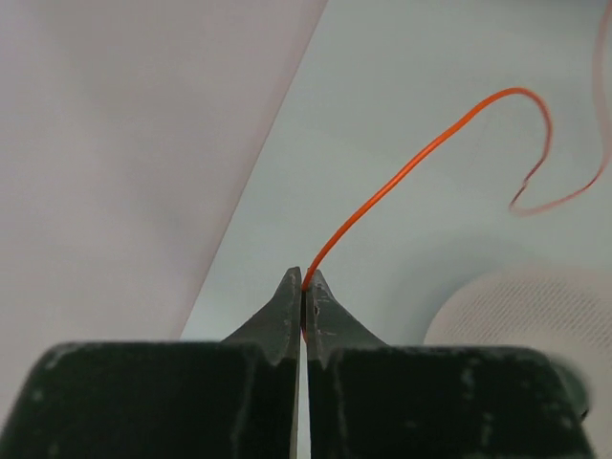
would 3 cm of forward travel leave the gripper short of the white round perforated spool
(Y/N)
Y
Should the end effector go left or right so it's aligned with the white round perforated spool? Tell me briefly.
Right, I think.
